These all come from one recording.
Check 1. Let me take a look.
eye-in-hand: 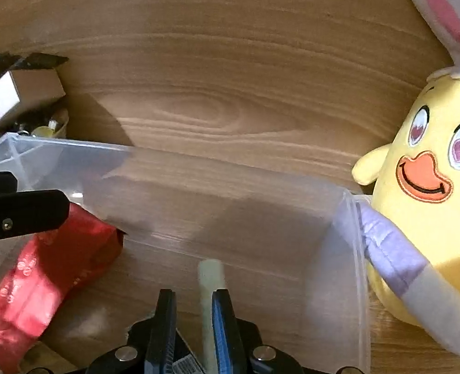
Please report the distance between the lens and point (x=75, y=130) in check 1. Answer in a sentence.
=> The camera is separated from point (x=75, y=130) in check 1 by 11.2 in.
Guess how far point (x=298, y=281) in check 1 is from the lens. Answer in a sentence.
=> From where the picture was taken, point (x=298, y=281) in check 1 is about 7.5 in away.
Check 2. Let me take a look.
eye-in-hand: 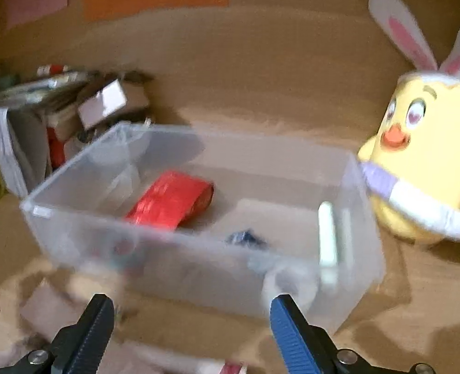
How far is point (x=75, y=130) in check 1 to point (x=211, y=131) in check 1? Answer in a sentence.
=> Measured point to point, point (x=75, y=130) in check 1 and point (x=211, y=131) in check 1 are 6.1 in apart.
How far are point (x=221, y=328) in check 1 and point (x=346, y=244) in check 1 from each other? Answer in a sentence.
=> The real-world distance between point (x=221, y=328) in check 1 and point (x=346, y=244) in check 1 is approximately 3.5 in.
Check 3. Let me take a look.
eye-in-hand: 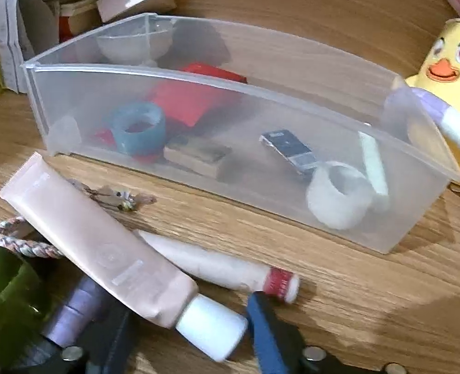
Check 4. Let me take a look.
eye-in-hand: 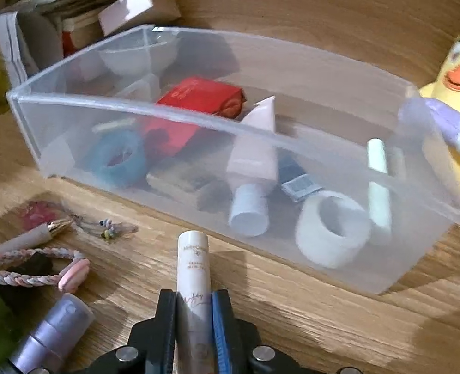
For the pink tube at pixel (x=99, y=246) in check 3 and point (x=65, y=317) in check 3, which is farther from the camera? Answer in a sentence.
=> When the pink tube at pixel (x=99, y=246) in check 3 and point (x=65, y=317) in check 3 are compared by camera distance, the farther is the pink tube at pixel (x=99, y=246) in check 3.
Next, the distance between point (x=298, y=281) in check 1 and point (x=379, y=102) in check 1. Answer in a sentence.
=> distance from point (x=298, y=281) in check 1 to point (x=379, y=102) in check 1 is roughly 6.6 in
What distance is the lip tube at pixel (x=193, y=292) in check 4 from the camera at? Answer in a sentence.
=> From the lens, the lip tube at pixel (x=193, y=292) in check 4 is about 4.3 in away.
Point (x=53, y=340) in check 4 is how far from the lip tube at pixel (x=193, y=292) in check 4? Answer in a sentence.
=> The Euclidean distance from the lip tube at pixel (x=193, y=292) in check 4 to point (x=53, y=340) in check 4 measures 2.6 in.
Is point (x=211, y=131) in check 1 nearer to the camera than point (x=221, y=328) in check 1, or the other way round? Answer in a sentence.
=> Weighing point (x=221, y=328) in check 1 against point (x=211, y=131) in check 1 for camera distance, the nearer is point (x=221, y=328) in check 1.
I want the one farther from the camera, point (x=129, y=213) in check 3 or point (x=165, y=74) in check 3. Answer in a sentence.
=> Depth comparison of point (x=129, y=213) in check 3 and point (x=165, y=74) in check 3: the farther is point (x=129, y=213) in check 3.
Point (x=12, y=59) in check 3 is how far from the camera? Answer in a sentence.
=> The depth of point (x=12, y=59) in check 3 is 9.4 in.
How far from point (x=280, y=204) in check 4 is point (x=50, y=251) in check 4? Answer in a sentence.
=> distance from point (x=50, y=251) in check 4 to point (x=280, y=204) in check 4 is roughly 5.1 in
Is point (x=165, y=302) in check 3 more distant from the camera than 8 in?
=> No
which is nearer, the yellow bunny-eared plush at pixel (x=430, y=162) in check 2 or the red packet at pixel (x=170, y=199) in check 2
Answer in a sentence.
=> Depth-wise, of the yellow bunny-eared plush at pixel (x=430, y=162) in check 2 and the red packet at pixel (x=170, y=199) in check 2, the nearer is the yellow bunny-eared plush.
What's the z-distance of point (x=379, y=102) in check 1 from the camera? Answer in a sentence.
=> The camera's distance to point (x=379, y=102) in check 1 comes out to 8.7 in.
